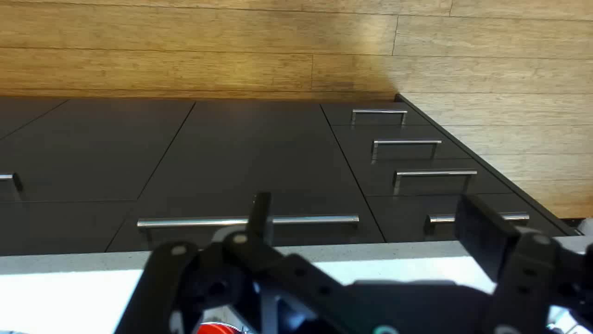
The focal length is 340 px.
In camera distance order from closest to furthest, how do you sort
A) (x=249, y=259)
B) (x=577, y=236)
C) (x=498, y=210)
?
(x=249, y=259) → (x=577, y=236) → (x=498, y=210)

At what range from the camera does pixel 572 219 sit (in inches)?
71.14

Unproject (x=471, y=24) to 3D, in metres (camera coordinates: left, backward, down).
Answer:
(-0.643, -1.270, -0.538)

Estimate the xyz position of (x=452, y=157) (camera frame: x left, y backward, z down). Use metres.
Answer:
(-0.382, -0.845, -0.026)

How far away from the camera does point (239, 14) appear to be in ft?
3.842

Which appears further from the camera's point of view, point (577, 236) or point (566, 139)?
point (566, 139)

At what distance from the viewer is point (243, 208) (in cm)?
60.3

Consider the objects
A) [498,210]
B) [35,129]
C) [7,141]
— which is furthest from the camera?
[35,129]

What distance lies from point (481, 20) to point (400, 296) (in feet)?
4.806

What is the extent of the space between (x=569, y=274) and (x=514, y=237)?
18mm

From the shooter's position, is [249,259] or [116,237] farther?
[116,237]

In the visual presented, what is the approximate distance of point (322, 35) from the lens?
4.039 ft

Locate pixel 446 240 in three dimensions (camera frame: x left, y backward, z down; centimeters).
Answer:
(-23.5, -54.2, 11.4)

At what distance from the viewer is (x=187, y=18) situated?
1158 mm

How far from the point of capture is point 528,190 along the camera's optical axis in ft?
5.535

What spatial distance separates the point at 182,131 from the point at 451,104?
1.089 metres

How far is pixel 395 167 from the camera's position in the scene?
0.787 m

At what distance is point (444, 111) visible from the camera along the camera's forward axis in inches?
56.45

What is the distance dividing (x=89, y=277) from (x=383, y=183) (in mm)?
535

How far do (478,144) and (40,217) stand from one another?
1.582m

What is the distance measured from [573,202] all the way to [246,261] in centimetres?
218.6

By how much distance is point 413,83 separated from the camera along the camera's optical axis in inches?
53.46

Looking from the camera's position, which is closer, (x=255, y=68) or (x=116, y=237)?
(x=116, y=237)
